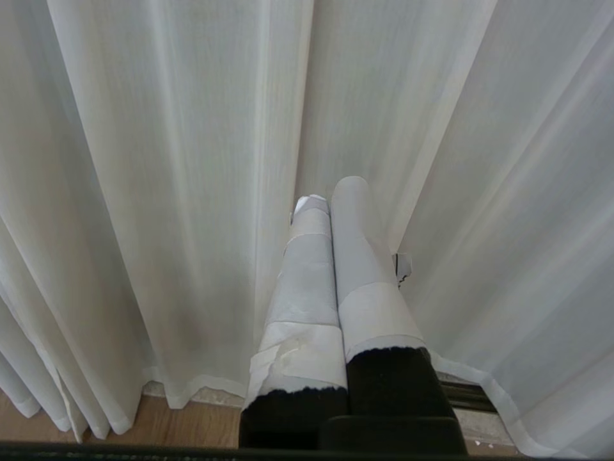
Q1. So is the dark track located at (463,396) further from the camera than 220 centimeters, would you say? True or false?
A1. False

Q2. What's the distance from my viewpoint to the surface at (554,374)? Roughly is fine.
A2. 95 centimeters

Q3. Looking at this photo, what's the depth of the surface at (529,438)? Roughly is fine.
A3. 103 centimeters

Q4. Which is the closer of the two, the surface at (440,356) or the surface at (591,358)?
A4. The surface at (591,358)

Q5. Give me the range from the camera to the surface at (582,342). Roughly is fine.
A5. 86 centimeters

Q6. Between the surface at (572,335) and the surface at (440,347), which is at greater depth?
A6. The surface at (440,347)

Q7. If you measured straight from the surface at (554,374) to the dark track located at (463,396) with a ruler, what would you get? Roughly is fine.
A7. 27 centimeters

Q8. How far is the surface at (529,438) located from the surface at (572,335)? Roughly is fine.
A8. 33 centimeters

